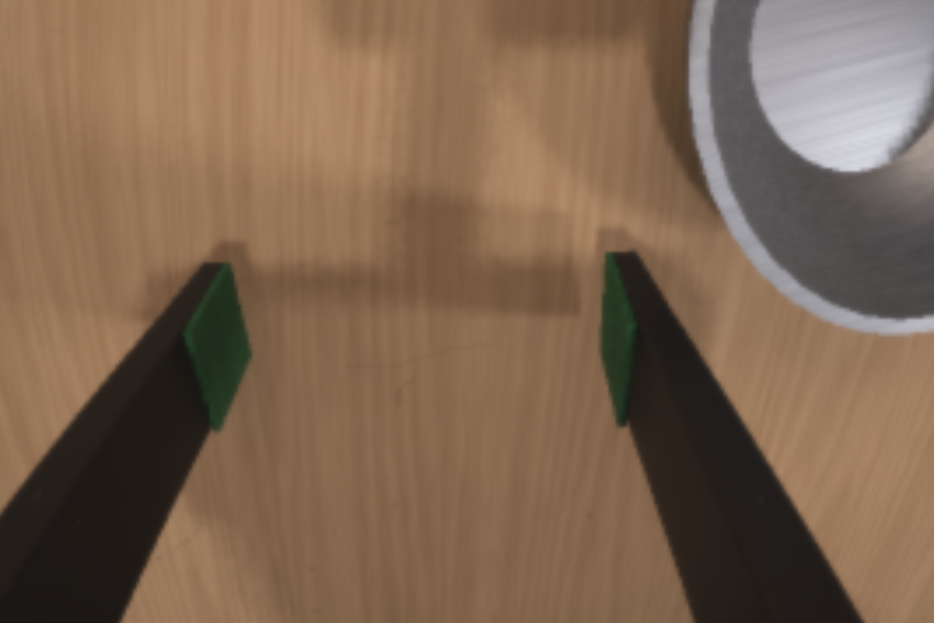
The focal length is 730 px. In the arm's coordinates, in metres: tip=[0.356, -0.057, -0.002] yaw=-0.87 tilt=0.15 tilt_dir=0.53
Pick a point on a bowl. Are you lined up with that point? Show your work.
Bowl: pixel (904, 61)
Going straight down, the gripper lands at: (420, 285)
Gap right in the picture ~ 0.101 m
Gap up in the picture ~ 0.047 m
Picture right, in the arm's axes = (cos(yaw), sin(yaw)) = (cos(-0.87), sin(-0.87)) = (0.645, -0.764)
Picture up, in the arm's axes = (-sin(yaw), cos(yaw)) = (0.764, 0.645)
Move = gap right * picture right + gap up * picture up = 0.101 * (0.645, -0.764) + 0.047 * (0.764, 0.645) = (0.101, -0.047) m
Goal = tip + move = (0.356, -0.057) + (0.101, -0.047) = (0.457, -0.104) m
Length of the move = sqrt(0.101**2 + (-0.047)**2) = 0.111 m
Lined up (within 0.02 m)? 0.111 >= 0.02, so no
